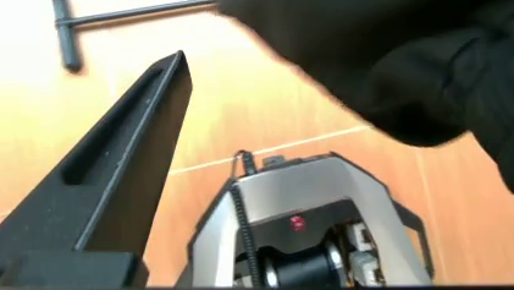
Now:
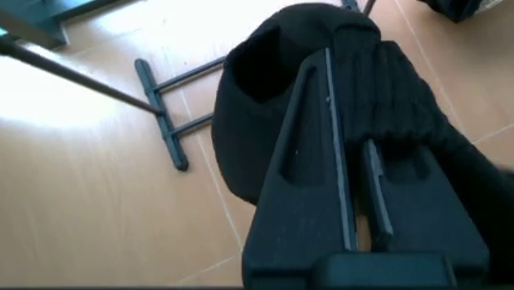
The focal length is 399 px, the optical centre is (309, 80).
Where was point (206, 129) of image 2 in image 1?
[119, 28]
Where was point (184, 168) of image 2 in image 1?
[77, 68]
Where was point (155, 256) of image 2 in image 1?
[13, 168]
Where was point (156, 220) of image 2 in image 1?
[25, 125]
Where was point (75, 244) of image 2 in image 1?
out of view
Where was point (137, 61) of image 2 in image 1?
out of view
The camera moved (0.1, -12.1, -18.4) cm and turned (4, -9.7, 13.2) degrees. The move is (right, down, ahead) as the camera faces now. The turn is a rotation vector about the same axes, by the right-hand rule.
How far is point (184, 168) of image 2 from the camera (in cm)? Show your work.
In image 1: (77, 68)
Lens distortion: small
With the camera's turn undone = (77, 68) rotated by (-4, 9.7, -13.2) degrees = (165, 138)
Shift in y = 138 − 168 = -30 px
Pixels from centre = 138 − 80 = 58 px
Depth = (focal length × move down − pixels from centre × move ahead) ÷ shift = (399 × (-12.1) − 58 × (-18.4)) ÷ (-30) = (-4827.9 − (-1067.2)) ÷ (-30) = -3760.7 ÷ (-30) = 125.4 cm
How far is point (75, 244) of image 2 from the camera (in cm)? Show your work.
In image 1: out of view, so can't triangulate
Estimated depth ≈ 122.3 cm
